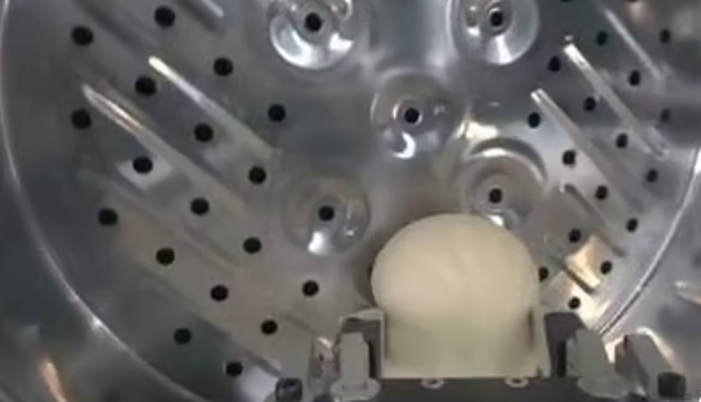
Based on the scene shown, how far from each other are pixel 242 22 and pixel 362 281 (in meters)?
0.116

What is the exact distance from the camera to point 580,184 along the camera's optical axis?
247mm

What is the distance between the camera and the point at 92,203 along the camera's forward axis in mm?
219

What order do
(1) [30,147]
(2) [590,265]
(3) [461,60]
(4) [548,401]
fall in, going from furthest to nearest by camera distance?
(2) [590,265] > (3) [461,60] > (1) [30,147] > (4) [548,401]

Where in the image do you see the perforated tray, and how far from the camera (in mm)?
(396, 120), 232 mm

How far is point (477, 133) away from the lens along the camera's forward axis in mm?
237

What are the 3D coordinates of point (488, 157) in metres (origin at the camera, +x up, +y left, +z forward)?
(0.018, -0.058, 0.240)

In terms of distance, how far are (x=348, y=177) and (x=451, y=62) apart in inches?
2.41

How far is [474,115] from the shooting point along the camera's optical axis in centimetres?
23.6

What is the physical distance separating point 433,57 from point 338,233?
0.080m

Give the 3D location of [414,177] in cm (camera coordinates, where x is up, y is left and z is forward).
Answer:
(1.0, -2.6, 23.8)

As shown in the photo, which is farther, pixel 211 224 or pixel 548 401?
pixel 211 224

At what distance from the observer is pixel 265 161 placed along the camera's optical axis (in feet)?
0.749

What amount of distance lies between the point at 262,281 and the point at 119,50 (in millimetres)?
98

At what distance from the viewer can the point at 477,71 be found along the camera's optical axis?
23.1cm

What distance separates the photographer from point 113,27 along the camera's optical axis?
0.686ft

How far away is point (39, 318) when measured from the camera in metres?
0.231

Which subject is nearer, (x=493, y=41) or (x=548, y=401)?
(x=548, y=401)
